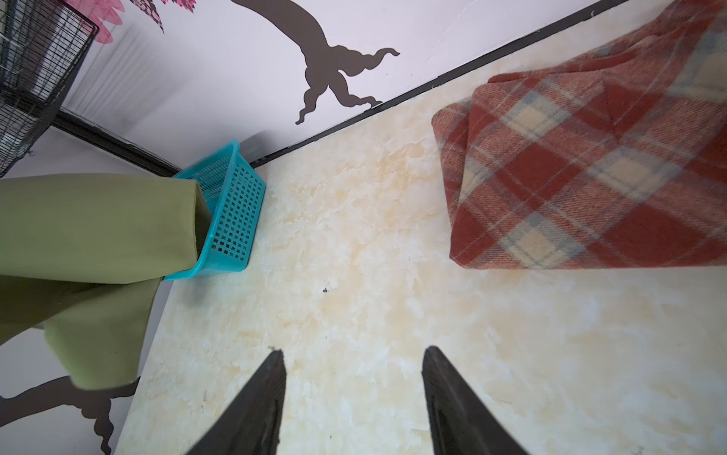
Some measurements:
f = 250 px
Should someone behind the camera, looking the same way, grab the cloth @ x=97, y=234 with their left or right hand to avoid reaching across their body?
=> left
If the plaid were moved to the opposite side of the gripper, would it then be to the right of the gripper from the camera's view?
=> no
